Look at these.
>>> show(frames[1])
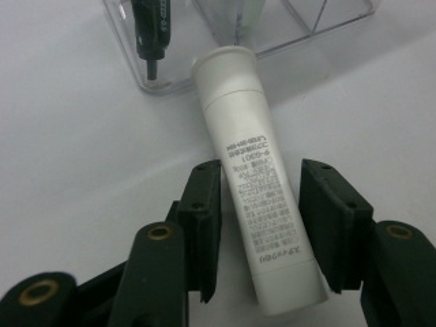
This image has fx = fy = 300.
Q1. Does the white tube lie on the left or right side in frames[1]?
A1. right

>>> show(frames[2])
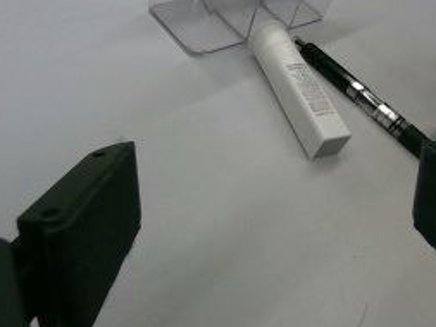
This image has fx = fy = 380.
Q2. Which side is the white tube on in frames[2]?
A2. right

